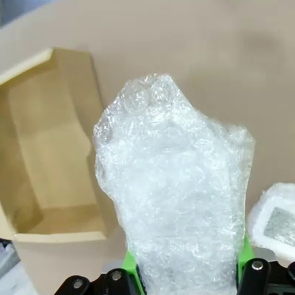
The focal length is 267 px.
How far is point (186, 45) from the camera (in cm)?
32.2
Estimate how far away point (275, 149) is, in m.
0.340
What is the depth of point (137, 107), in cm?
10.3
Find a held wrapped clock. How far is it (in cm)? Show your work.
Pixel: (172, 202)
Opposite edges: (106, 194), (244, 211)
Span in pixels = √((244 − 106)² + (211 − 194)²) = 139 px
Real span ≈ 5.9 cm
Depth = focal length × real span ÷ span in pixels = 267 × 5.9 ÷ 139 = 11.3 cm
